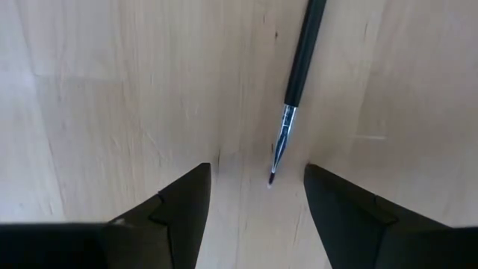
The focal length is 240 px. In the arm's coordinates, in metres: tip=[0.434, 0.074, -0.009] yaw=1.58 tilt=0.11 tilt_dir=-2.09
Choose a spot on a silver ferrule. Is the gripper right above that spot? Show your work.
Silver ferrule: pixel (289, 109)
Where the gripper would land: (261, 173)
Gap right in the image: about 0.010 m
Gap up in the image: about 0.030 m
Image right, in the arm's axes = (cos(yaw), sin(yaw)) = (cos(1.58), sin(1.58)) = (-0.009, 1.000)
Image up, in the arm's axes = (-sin(yaw), cos(yaw)) = (-1.000, -0.009)
Move = gap right * image right + gap up * image up = 0.010 * (-0.009, 1.000) + 0.030 * (-1.000, -0.009) = (-0.030, 0.010) m
Target = tip + move = (0.434, 0.074) + (-0.030, 0.010) = (0.404, 0.084) m
Length of the move = sqrt((-0.030)^2 + 0.010^2) = 0.032 m
Lined up (within 0.02 m)? 0.032 >= 0.02, so no
